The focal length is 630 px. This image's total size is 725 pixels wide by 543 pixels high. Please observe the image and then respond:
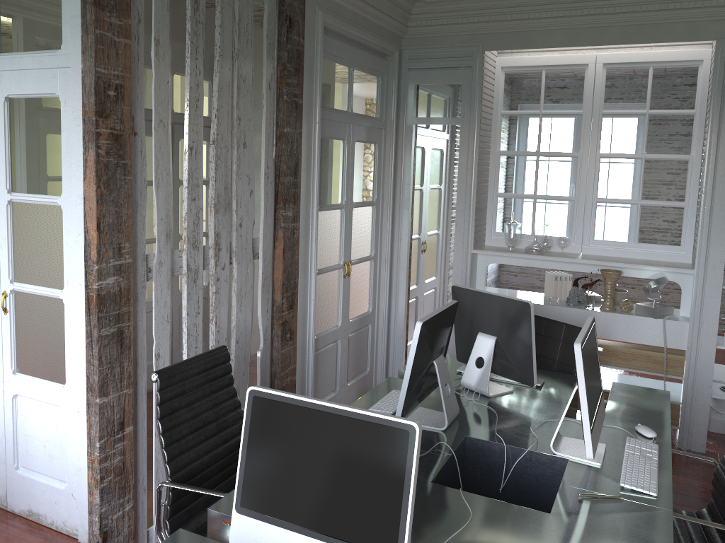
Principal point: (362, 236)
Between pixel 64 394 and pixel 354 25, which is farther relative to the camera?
pixel 354 25

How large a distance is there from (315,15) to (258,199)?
8.01 ft

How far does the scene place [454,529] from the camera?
1.87 meters

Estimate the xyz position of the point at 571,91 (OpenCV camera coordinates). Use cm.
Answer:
(155, -107, 464)

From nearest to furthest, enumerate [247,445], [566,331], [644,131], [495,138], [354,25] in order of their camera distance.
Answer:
[247,445] → [566,331] → [354,25] → [644,131] → [495,138]

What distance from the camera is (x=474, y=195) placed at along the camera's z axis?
15.3 ft

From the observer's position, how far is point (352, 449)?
4.95 ft

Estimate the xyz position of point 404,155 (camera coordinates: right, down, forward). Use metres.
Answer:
(0.33, -0.63, 4.87)

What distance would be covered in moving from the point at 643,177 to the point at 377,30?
216 cm

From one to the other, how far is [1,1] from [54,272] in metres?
1.27

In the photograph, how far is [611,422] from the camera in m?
2.72

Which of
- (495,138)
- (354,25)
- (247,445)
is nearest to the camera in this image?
(247,445)

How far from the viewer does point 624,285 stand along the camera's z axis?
7.78 metres

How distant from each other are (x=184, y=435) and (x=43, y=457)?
3.73 ft

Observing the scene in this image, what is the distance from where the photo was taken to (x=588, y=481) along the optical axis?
7.20 feet

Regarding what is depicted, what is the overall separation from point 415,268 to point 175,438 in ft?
11.7

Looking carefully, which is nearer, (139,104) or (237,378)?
(139,104)

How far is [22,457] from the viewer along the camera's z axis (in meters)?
3.10

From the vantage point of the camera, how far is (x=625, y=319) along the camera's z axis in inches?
168

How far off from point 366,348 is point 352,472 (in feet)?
10.9

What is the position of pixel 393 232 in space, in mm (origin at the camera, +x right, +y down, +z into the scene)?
(243, -28, 4951)

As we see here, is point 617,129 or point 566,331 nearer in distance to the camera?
point 566,331

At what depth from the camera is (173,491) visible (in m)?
2.27
